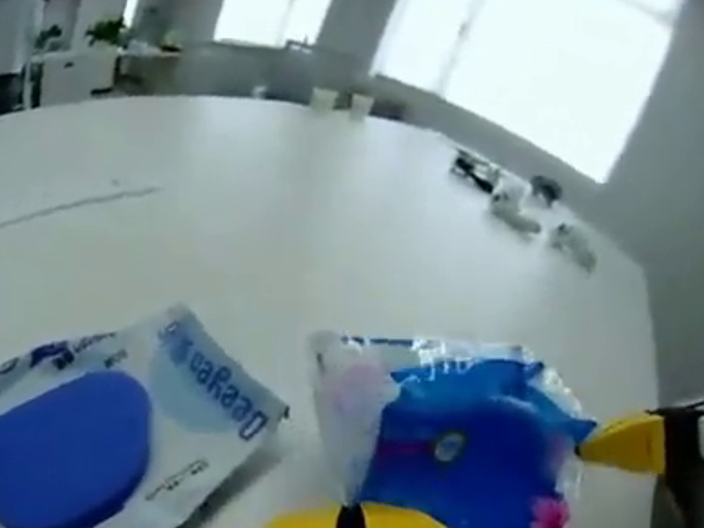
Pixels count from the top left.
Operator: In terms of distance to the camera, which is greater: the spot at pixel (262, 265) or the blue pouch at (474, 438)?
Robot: spot at pixel (262, 265)
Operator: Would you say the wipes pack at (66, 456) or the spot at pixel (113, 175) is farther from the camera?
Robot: spot at pixel (113, 175)
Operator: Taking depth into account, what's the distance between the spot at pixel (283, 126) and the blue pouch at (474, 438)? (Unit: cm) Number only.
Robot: 80.8
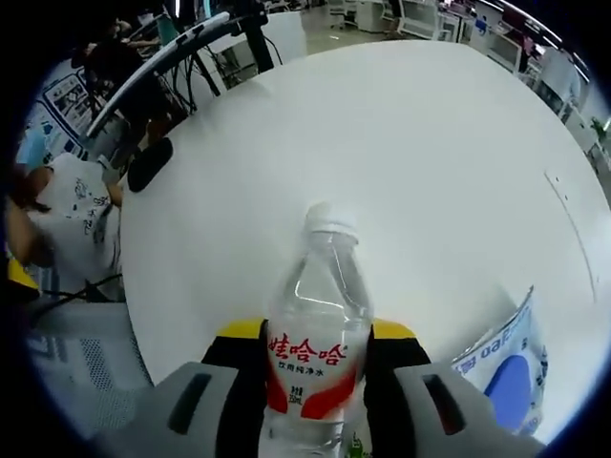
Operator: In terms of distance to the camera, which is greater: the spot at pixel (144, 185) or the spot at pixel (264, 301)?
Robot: spot at pixel (144, 185)
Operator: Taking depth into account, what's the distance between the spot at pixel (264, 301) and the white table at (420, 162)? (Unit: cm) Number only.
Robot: 18.0
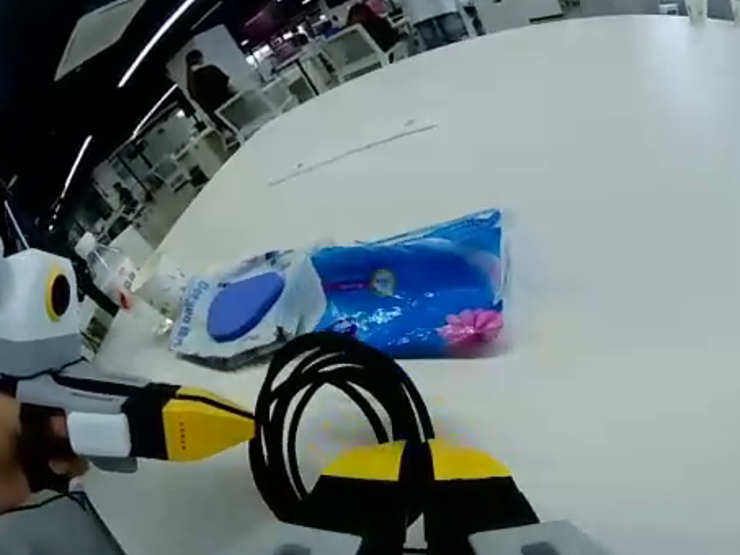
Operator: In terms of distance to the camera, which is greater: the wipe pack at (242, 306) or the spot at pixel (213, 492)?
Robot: wipe pack at (242, 306)
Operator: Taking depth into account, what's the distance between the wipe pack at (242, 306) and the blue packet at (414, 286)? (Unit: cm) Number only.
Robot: 18.1
